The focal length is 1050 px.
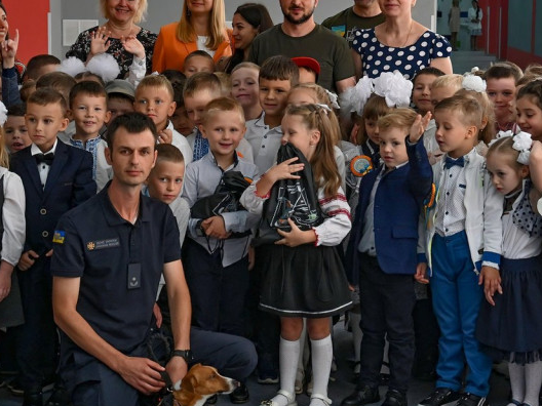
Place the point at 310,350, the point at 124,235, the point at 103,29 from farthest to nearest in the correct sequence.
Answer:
the point at 103,29, the point at 310,350, the point at 124,235

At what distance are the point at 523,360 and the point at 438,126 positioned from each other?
106 cm

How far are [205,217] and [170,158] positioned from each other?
336 millimetres

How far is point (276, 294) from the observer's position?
177 inches

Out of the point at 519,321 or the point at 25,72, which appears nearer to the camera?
the point at 519,321

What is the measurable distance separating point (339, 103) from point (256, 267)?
3.21 ft

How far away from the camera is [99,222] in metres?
4.09

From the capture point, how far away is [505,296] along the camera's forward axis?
4.42 m

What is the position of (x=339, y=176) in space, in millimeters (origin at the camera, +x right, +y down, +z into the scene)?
(300, -115, 4621)

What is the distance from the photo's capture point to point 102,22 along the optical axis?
11.8 m

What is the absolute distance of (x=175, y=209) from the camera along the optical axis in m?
4.67

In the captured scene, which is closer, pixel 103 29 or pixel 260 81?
pixel 260 81

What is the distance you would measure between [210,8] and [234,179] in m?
1.84

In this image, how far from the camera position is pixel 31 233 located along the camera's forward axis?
4654 mm

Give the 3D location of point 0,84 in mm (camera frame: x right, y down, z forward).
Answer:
(-1387, -609, 5498)

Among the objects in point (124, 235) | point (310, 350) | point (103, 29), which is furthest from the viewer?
point (103, 29)

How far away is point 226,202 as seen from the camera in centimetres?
470

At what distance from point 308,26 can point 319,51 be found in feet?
0.62

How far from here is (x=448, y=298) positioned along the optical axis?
4.61 meters

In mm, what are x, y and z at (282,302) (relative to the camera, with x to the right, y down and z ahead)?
(50, 426, 4479)

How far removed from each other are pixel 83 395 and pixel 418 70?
254cm

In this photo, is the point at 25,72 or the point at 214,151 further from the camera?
the point at 25,72

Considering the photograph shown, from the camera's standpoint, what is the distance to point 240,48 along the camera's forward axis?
239 inches
